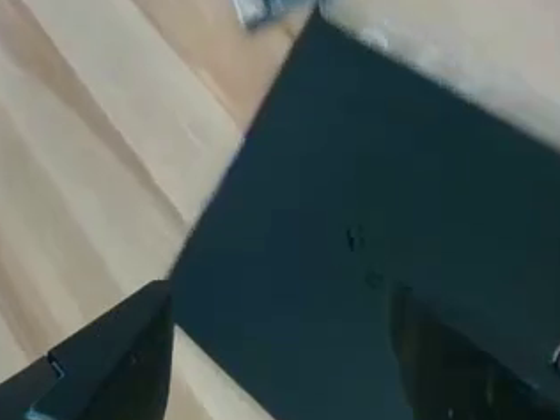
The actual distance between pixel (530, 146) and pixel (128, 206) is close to 15.8 centimetres.
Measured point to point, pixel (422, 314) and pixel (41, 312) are 23.1 centimetres apart.
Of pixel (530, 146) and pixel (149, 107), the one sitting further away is pixel (149, 107).
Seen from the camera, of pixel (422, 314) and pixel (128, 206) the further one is pixel (128, 206).
